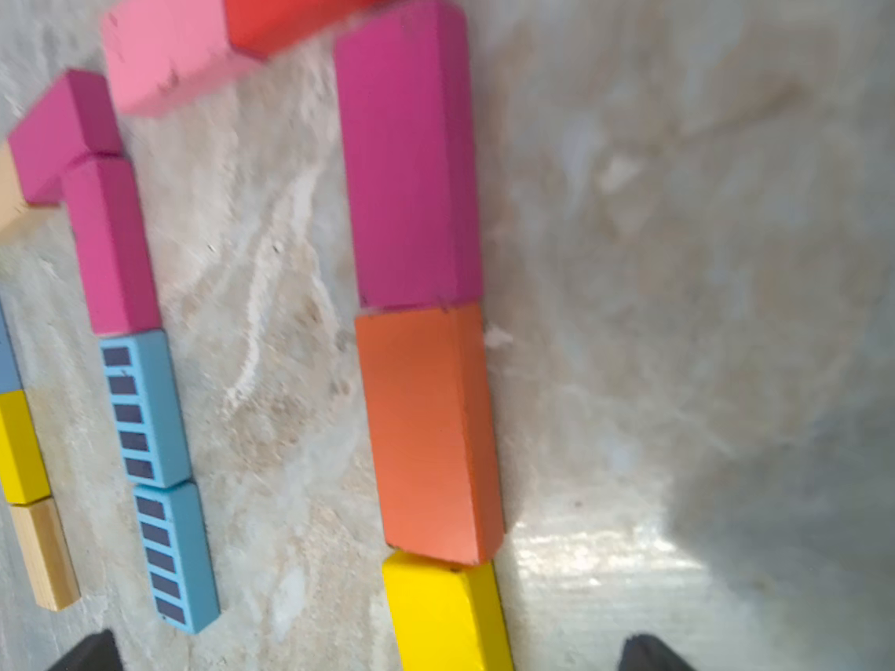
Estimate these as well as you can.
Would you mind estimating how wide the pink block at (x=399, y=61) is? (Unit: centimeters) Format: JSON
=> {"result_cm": 3.1}
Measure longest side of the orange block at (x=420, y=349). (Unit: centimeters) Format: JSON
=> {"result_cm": 6.1}
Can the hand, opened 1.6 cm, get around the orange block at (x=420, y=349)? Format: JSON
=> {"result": false}
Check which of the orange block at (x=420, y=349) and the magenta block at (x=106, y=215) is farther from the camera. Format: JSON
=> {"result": "magenta block"}
